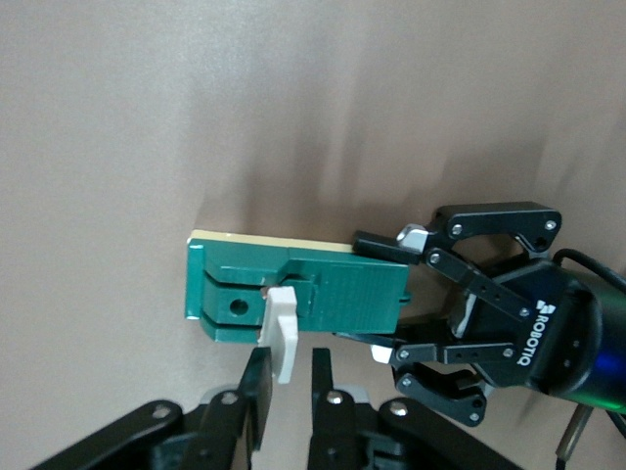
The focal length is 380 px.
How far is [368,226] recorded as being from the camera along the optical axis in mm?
226

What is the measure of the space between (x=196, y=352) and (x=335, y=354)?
3.52 inches

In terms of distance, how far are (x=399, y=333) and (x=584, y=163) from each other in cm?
15.5

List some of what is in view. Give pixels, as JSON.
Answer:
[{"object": "load switch", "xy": [298, 293]}]

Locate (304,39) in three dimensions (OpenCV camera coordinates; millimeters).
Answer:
(-6, -99, 190)

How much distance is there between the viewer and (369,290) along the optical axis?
20.5cm

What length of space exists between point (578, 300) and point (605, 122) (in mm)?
112

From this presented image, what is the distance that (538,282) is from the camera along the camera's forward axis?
20.1cm

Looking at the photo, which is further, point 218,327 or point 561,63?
point 561,63

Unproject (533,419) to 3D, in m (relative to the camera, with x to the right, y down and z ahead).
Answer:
(0.171, 0.144, 0.294)

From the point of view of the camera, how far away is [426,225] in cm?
21.5

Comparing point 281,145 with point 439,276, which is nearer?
point 281,145

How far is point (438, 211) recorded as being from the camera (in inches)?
8.46

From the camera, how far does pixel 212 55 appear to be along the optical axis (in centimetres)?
18.6

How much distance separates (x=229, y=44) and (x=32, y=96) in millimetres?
98

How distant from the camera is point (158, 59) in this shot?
7.23 inches

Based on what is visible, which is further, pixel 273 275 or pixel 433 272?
pixel 433 272

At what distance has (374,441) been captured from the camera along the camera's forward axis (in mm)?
106
